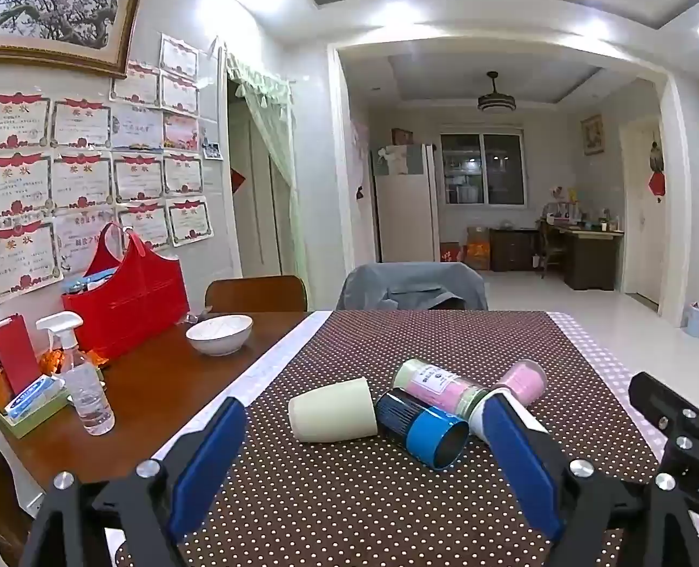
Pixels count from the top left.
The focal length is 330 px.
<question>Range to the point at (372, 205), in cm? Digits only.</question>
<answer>384.8</answer>
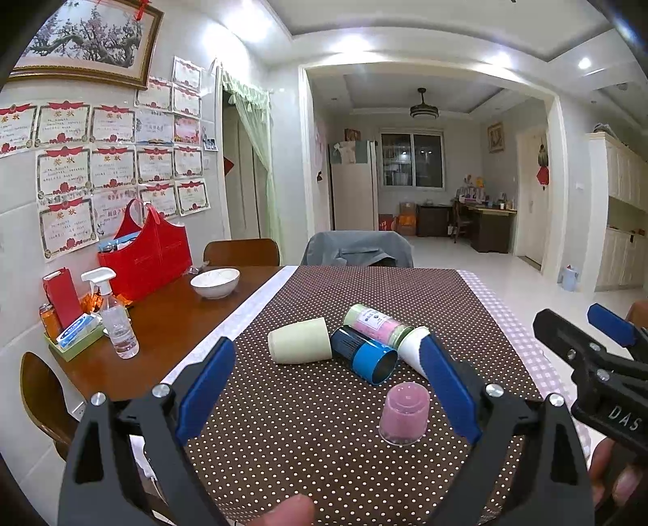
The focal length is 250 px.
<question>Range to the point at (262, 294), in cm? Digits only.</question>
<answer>73.2</answer>
